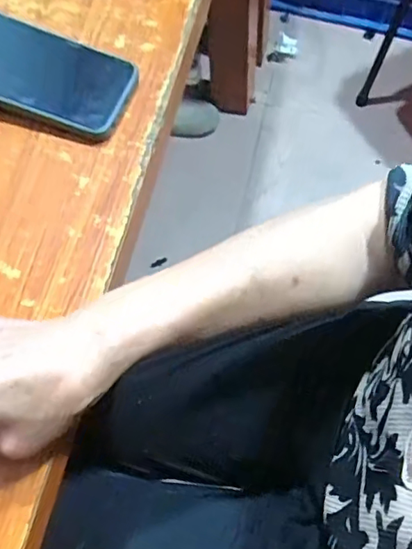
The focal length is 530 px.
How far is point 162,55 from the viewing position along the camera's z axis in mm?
509

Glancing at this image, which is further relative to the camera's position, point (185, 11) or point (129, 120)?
point (185, 11)

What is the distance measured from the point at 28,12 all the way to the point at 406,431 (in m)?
0.475

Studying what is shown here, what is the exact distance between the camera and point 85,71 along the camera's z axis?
0.487 metres

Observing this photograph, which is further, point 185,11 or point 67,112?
point 185,11

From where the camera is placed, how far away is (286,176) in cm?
125.3

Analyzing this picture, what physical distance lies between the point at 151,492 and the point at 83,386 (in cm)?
18.9

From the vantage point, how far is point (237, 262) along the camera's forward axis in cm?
33.7

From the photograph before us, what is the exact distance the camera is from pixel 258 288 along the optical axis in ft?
1.089

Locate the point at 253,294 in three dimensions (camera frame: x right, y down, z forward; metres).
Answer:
(0.031, 0.015, 0.331)

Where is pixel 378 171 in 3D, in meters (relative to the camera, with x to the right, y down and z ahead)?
(0.407, -0.224, 1.264)

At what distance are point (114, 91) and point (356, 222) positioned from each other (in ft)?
0.806

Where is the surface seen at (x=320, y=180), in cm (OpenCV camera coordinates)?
(27.0, -20.0, 125.6)

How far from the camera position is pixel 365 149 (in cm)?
129.6

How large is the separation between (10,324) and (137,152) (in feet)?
0.623

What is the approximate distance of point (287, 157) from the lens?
1.269m

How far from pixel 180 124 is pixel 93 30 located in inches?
29.23

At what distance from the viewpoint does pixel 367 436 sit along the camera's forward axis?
308mm

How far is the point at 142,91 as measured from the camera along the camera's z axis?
49.4 centimetres

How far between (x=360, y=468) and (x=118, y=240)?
24.1 cm
